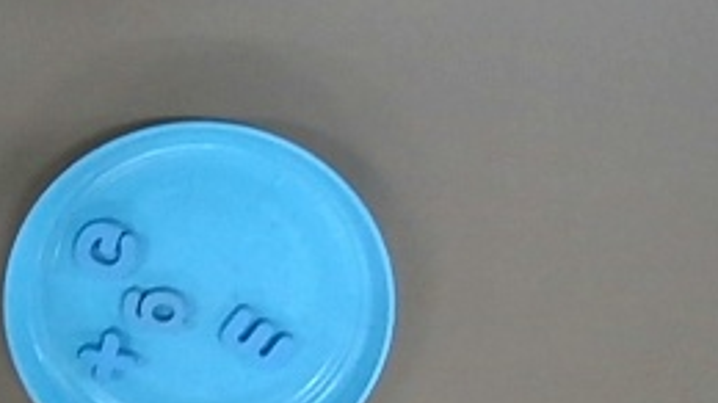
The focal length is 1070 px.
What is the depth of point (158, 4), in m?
0.532
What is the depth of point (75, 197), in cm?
54.1
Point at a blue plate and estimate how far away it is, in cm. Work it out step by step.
Location: (197, 282)
Opposite edges: (4, 303), (393, 303)
Apparent size = 393 − 4 = 389 px
Actual size ≈ 19.8 cm
Distance = focal length × actual size ÷ apparent size = 1070 × 19.8 ÷ 389 = 54.5 cm
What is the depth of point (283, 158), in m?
0.537
